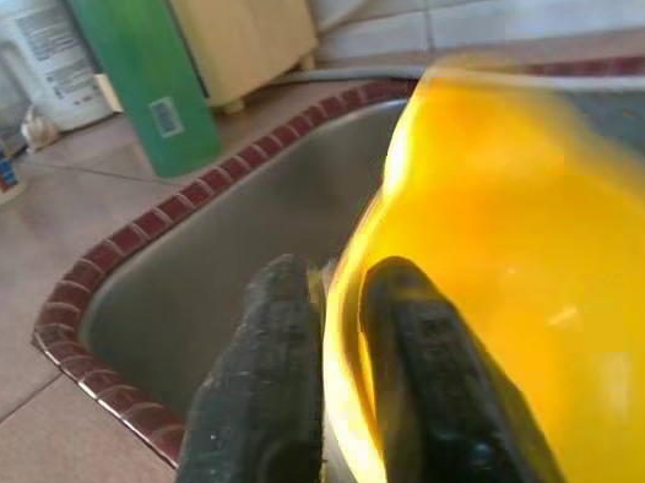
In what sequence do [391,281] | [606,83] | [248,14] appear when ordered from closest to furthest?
[391,281], [606,83], [248,14]

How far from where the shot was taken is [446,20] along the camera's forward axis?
1.430 ft

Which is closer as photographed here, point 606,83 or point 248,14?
point 606,83

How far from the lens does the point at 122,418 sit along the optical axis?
169 mm

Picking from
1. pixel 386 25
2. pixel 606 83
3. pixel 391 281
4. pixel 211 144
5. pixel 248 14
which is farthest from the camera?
pixel 386 25

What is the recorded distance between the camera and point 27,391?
19.7cm

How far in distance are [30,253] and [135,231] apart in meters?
0.078

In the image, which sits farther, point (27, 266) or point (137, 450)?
point (27, 266)

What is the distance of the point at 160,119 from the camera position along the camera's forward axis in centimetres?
34.5

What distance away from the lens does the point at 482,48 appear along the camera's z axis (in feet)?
1.376

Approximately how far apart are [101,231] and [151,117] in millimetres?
88

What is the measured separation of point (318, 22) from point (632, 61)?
305mm

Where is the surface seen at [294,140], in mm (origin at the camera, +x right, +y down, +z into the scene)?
(-22, -81, 397)

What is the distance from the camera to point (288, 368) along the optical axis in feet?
0.201

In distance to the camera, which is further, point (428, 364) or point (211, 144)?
point (211, 144)

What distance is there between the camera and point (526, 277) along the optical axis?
0.145 metres

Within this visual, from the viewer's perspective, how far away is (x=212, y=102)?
418 millimetres

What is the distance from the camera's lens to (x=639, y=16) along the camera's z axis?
1.150 feet

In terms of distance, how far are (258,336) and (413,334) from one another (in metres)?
0.021

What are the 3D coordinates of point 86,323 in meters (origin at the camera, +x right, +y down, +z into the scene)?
(-0.125, 0.043, 0.258)

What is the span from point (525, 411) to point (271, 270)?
0.146 feet

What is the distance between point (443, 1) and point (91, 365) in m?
0.398

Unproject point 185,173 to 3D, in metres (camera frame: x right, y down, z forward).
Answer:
(-0.102, -0.051, 0.366)
